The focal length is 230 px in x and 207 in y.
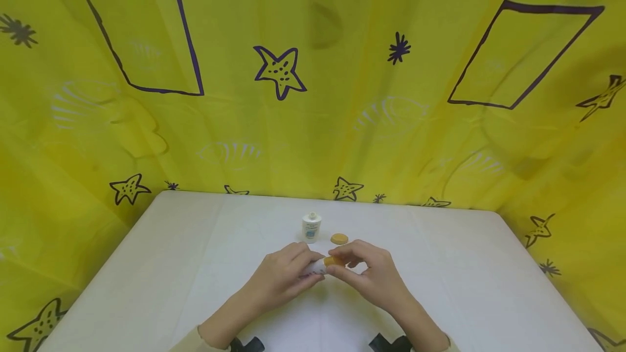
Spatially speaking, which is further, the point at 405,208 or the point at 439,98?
the point at 405,208

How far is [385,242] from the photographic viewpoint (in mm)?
579

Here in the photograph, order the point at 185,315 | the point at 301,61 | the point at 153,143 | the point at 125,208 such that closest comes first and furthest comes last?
1. the point at 301,61
2. the point at 185,315
3. the point at 153,143
4. the point at 125,208

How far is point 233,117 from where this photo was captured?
19.06 inches

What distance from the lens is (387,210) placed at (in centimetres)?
66.8

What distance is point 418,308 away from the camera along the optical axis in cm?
33.8

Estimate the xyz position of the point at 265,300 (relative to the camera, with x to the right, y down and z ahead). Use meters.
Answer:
(-0.066, 0.211, 0.354)

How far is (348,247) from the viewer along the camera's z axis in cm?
38.0

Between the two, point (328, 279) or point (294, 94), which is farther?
point (328, 279)

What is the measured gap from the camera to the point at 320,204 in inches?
26.72

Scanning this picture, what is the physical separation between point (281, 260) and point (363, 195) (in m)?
0.361

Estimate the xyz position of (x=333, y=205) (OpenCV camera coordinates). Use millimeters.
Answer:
(71, 94, 678)

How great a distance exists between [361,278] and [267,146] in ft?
1.217

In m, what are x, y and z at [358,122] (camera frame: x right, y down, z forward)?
(0.105, -0.128, 0.490)

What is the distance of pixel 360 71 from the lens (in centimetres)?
40.5

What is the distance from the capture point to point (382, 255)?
0.360m

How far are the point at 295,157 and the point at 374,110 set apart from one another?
0.220 meters

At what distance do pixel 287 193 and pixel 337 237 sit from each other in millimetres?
204

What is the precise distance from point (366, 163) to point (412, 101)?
0.634 feet

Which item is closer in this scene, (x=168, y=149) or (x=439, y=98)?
(x=439, y=98)

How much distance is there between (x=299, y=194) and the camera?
2.223ft

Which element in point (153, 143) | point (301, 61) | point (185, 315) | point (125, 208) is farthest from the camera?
point (125, 208)

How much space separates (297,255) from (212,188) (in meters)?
0.405
